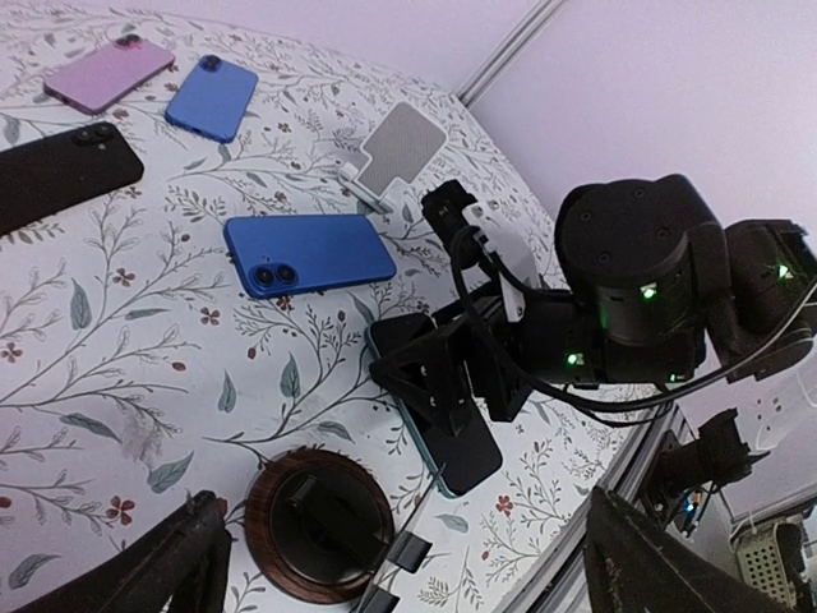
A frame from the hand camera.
[request] left/right distance from the fingertips to the blue smartphone @ (285,254)
[a] 0.091 meters to the left
[b] 0.091 meters to the right
[reply] a
[request] right of the claw: the teal-backed smartphone @ (472,456)?
[a] No
[b] Yes
[reply] b
[request] Measure the sideways offset of the round wooden-based stand @ (294,549) from the jaws.
[a] 0.059 meters to the right
[b] 0.059 meters to the left
[reply] b
[request] Where does the phone @ (100,77) sit laterally compared with the fingertips?
[a] 0.277 meters to the left
[b] 0.277 meters to the right
[reply] a
[request] What vertical jog, in the gripper's frame, puts the fingertips in line with the phone @ (100,77)?
[a] 0.143 meters down
[b] 0.143 meters up
[reply] b
[request] Ignoring left-right and up-down, how far ahead of the fingers along the tool axis is the phone @ (100,77)?
[a] 0.286 meters
[b] 0.428 meters
[c] 0.955 meters
[d] 0.639 meters
[reply] a
